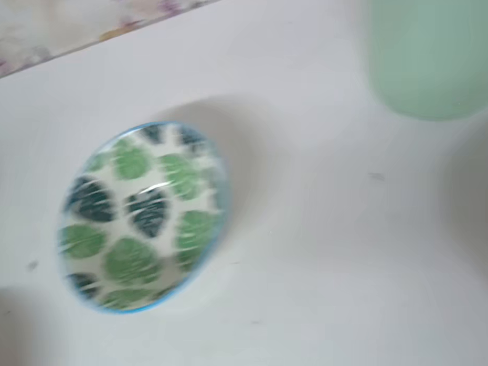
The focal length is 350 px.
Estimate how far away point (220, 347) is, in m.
0.24
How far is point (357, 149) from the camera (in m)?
0.26
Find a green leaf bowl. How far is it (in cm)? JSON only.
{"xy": [147, 200], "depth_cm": 28.3}
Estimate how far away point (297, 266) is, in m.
0.24
